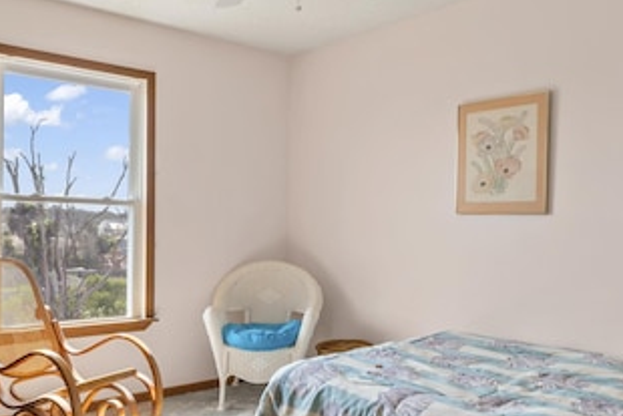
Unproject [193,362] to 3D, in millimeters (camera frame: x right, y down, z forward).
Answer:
(-860, 1116, 4382)

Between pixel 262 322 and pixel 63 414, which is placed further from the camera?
pixel 262 322

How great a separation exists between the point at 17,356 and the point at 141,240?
4.02ft

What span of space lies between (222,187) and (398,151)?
1310 mm

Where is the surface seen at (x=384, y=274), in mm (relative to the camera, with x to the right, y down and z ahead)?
(482, 450, 4252)

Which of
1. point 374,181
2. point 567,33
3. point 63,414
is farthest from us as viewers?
point 374,181

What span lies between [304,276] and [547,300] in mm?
1642

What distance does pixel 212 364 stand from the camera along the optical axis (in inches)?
177

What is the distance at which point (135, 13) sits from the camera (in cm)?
389

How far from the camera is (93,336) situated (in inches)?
151

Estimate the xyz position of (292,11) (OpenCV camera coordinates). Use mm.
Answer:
(-133, -1246, 3876)

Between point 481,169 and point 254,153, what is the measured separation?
1774 millimetres

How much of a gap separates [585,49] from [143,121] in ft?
8.87

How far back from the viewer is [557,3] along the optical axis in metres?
3.41

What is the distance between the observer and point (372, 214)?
433 centimetres

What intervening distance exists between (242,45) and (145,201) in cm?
144

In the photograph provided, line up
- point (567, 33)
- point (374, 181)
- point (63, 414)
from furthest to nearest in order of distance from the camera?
point (374, 181)
point (567, 33)
point (63, 414)

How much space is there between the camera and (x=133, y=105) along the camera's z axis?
4126 millimetres

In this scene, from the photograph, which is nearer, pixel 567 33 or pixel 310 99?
pixel 567 33

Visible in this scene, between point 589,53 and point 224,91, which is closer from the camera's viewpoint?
point 589,53

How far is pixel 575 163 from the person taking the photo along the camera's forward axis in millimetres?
3362

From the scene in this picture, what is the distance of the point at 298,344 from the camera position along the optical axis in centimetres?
395

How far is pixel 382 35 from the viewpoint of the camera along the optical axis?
428 centimetres
